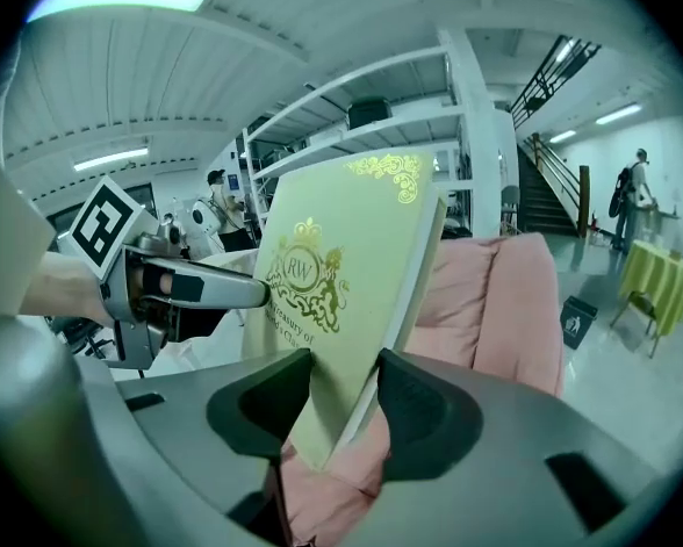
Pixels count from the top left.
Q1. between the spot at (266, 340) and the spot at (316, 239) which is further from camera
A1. The more distant is the spot at (266, 340).

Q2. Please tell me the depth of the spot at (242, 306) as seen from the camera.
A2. Roughly 13.0 cm.

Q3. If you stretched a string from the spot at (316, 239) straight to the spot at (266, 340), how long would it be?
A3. That's roughly 9.1 cm.

